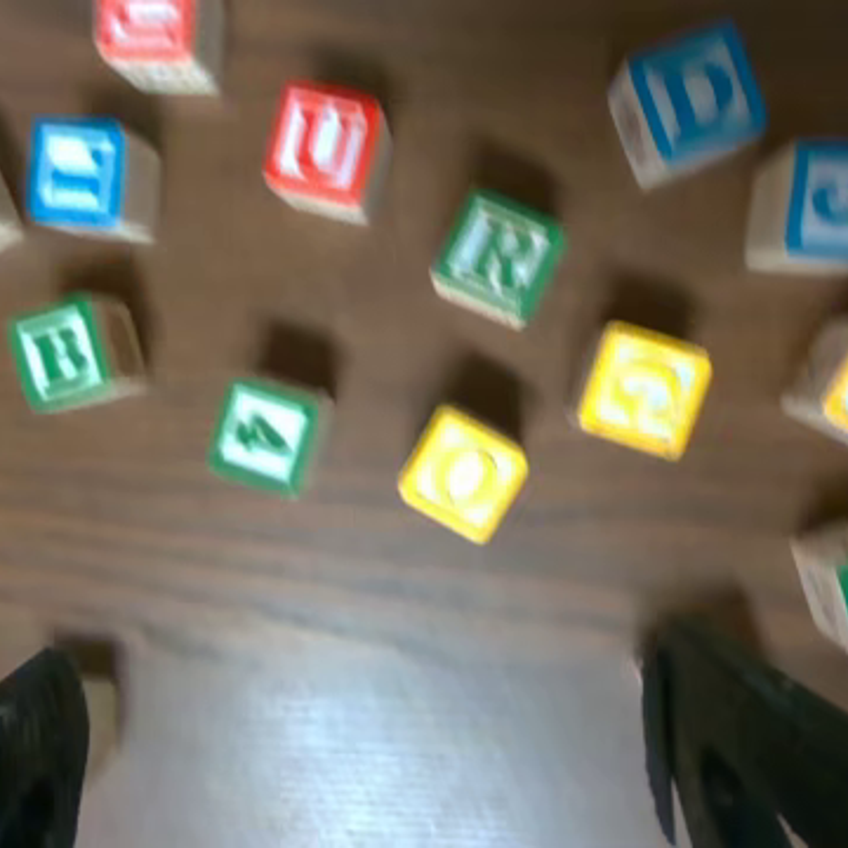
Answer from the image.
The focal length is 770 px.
Prompt: How big is the gap between the gripper tips and the green-R wooden cube @ x=493, y=267?
Response: I'd put it at 15.5 centimetres.

Prompt: How far are the tips of the gripper jaws from the blue-lettered cube @ x=681, y=97?
Response: Around 19.2 centimetres, I'd say.

Prompt: How far is the yellow block @ x=651, y=368 from where the fingertips are?
Response: roughly 15.7 centimetres

